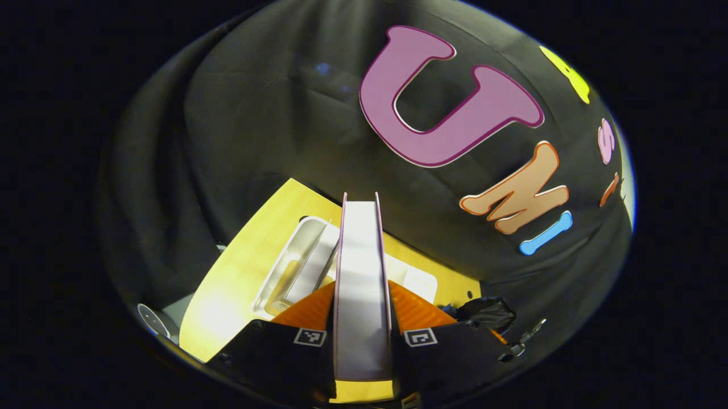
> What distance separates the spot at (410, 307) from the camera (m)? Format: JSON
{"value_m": 0.097}
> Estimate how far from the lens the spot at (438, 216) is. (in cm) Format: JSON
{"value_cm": 47.9}
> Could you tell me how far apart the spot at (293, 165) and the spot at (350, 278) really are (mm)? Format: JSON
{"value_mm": 424}
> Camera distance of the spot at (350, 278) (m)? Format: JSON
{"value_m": 0.116}
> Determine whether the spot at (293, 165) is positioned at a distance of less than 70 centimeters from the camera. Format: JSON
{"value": true}
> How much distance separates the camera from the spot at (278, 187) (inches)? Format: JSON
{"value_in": 20.3}
